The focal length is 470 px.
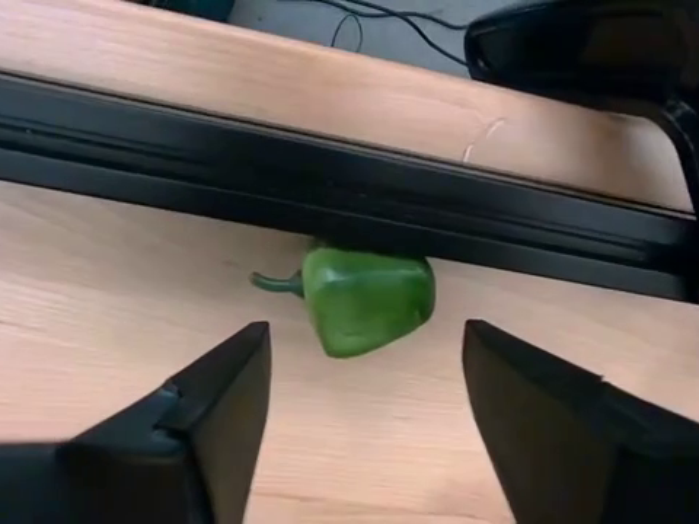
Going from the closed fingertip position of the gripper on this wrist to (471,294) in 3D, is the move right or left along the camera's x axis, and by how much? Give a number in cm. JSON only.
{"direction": "right", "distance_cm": 3.0}

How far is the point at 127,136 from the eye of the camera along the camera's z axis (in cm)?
9.2

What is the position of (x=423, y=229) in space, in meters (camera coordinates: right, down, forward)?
(0.016, -0.007, 0.107)

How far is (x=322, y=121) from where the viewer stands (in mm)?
112

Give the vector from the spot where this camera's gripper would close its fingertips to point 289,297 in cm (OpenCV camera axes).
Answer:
(-2.0, -0.9, 1.9)

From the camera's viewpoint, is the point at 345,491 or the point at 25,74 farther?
the point at 345,491

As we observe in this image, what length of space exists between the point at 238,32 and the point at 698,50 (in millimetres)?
91

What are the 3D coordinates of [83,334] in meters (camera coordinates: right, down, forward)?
(-0.074, 0.020, 0.127)

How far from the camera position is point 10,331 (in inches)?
4.90

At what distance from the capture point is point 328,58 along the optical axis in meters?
0.107

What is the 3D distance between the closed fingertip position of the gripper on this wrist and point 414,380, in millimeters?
40

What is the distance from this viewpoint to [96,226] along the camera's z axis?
0.379ft

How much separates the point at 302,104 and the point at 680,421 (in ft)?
0.301

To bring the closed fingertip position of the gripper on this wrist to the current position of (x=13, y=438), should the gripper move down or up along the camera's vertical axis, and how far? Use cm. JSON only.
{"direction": "down", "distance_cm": 3.8}

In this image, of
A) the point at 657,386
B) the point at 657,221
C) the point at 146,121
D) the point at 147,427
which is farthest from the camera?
the point at 657,386

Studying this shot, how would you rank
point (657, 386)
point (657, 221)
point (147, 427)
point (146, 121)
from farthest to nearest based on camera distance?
point (657, 386) → point (657, 221) → point (146, 121) → point (147, 427)

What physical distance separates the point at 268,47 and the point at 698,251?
0.110 metres

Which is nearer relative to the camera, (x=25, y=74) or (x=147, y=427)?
(x=147, y=427)

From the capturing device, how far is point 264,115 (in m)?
0.110

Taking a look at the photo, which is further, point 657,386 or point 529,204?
point 657,386

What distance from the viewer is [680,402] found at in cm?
15.5

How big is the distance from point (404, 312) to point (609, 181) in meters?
0.064

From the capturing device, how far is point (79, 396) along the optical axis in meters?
0.135

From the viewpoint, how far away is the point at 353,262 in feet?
0.359

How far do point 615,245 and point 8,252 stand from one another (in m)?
0.151

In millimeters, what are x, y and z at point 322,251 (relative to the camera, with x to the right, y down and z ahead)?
(-7, -3, 111)

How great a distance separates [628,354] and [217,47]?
14.3 cm
